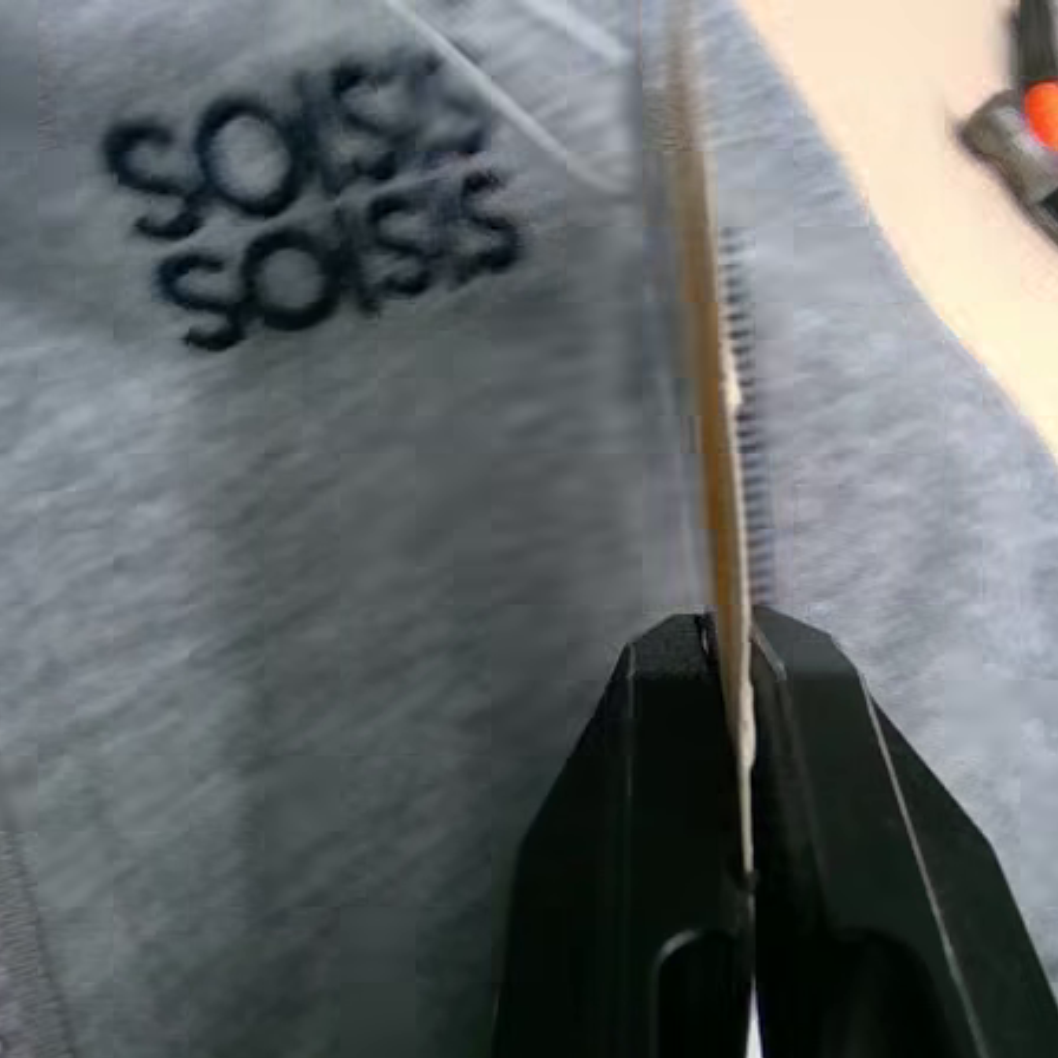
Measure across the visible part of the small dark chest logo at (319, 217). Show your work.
Actual span ≈ 2.6 cm
Endpoints: (286, 93), (344, 308)
Span in pixels = √((344 − 286)² + (308 − 93)²) = 223 px
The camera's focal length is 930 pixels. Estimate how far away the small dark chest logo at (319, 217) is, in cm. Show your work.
Depth = focal length × actual span ÷ span in pixels = 930 × 2.6 ÷ 223 = 10.8 cm
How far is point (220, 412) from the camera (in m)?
0.096
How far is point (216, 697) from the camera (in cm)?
8.6
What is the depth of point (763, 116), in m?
0.159
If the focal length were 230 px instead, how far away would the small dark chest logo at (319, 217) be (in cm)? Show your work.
Depth = focal length × actual span ÷ span in pixels = 230 × 2.6 ÷ 223 = 2.7 cm
